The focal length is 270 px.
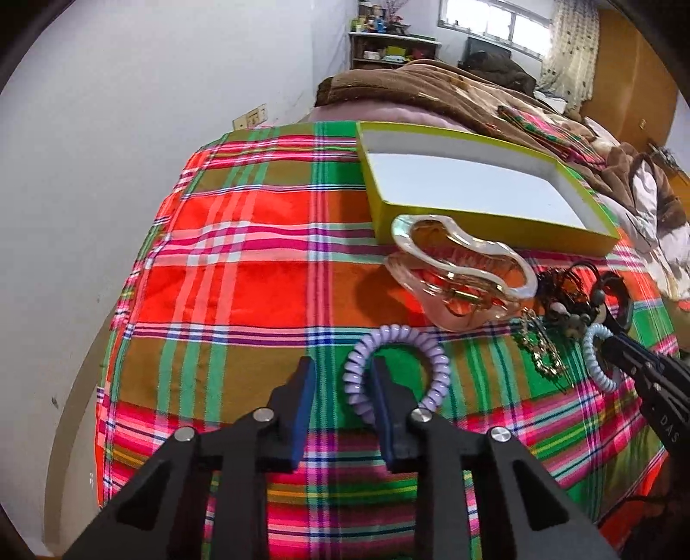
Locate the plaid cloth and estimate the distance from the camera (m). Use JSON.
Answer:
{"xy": [241, 284], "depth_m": 0.150}

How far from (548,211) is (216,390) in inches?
13.00

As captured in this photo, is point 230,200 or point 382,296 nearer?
point 382,296

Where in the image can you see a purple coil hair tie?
(431,353)

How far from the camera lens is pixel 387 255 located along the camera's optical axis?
0.548 feet

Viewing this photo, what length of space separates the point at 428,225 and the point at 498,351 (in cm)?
8.3

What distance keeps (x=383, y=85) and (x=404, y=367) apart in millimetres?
515

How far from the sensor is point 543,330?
13.5cm

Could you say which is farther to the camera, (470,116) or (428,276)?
(470,116)

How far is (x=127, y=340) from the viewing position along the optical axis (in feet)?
0.42

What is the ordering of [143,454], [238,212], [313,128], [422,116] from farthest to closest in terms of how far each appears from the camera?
[422,116], [313,128], [238,212], [143,454]

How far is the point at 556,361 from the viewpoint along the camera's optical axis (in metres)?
0.12

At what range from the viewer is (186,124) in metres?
0.67

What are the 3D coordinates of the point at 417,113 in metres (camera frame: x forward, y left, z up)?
(0.383, -0.139, 0.331)

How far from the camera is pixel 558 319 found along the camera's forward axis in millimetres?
131

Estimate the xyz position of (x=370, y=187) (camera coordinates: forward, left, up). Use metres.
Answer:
(0.180, -0.021, 0.079)

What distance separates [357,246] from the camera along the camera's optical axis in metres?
0.17

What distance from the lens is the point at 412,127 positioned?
0.754 feet

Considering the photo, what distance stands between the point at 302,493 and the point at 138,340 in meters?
0.13
